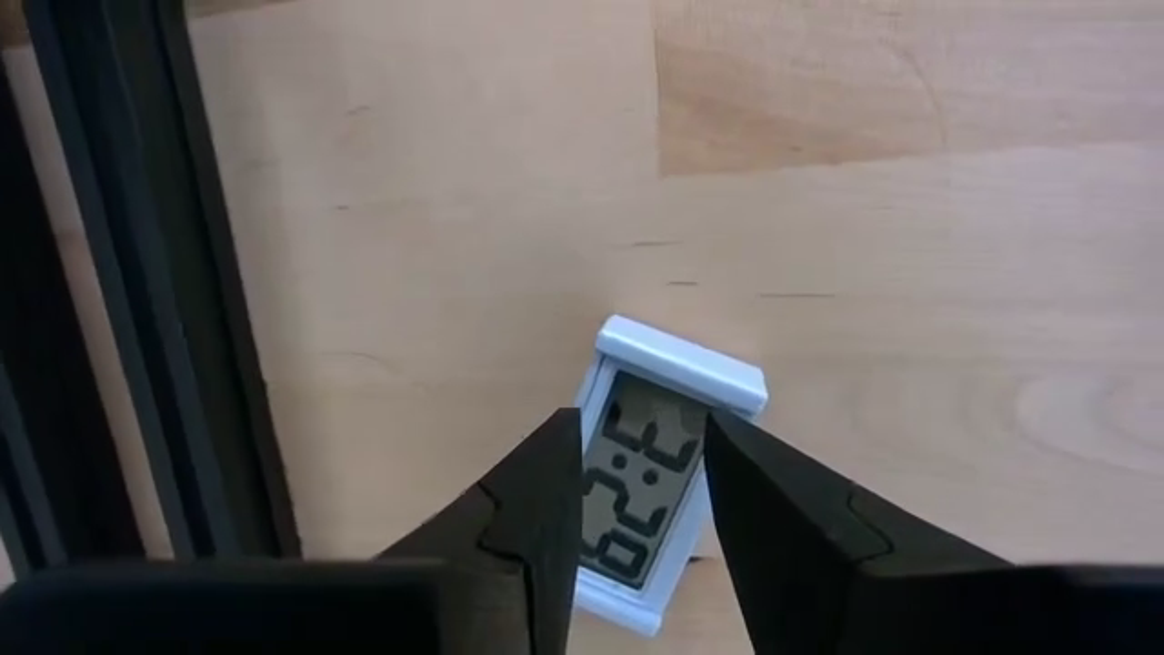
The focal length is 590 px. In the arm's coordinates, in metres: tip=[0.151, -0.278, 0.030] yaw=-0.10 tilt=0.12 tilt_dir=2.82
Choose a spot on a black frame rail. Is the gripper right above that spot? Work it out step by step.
Black frame rail: pixel (126, 273)
Where the gripper would land: (641, 422)
Gap right in the picture: about -0.115 m
Gap up in the picture: about 0.025 m
Picture right, in the arm's axes = (cos(yaw), sin(yaw)) = (cos(-0.10), sin(-0.10)) = (0.995, -0.100)
Picture up, in the arm's axes = (-sin(yaw), cos(yaw)) = (0.100, 0.995)
Move = gap right * picture right + gap up * picture up = -0.115 * (0.995, -0.100) + 0.025 * (0.100, 0.995) = (-0.112, 0.036) m
Target = tip + move = (0.151, -0.278) + (-0.112, 0.036) = (0.039, -0.242) m
Length of the move = sqrt((-0.112)^2 + 0.036^2) = 0.118 m
Lined up (within 0.02 m)? 0.118 >= 0.02, so no
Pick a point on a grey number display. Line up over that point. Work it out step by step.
Grey number display: pixel (641, 477)
Where the gripper would land: (641, 422)
Gap right in the picture: about 0.000 m
Gap up in the picture: about -0.011 m
Picture right, in the arm's axes = (cos(yaw), sin(yaw)) = (cos(-0.10), sin(-0.10)) = (0.995, -0.100)
Picture up, in the arm's axes = (-sin(yaw), cos(yaw)) = (0.100, 0.995)
Move = gap right * picture right + gap up * picture up = 0.000 * (0.995, -0.100) + (-0.011) * (0.100, 0.995) = (-0.001, -0.011) m
Target = tip + move = (0.151, -0.278) + (-0.001, -0.011) = (0.150, -0.289) m
Length of the move = sqrt((-0.001)^2 + (-0.011)^2) = 0.011 m
Lined up before moving (within 0.02 m)? 0.011 < 0.02, so yes
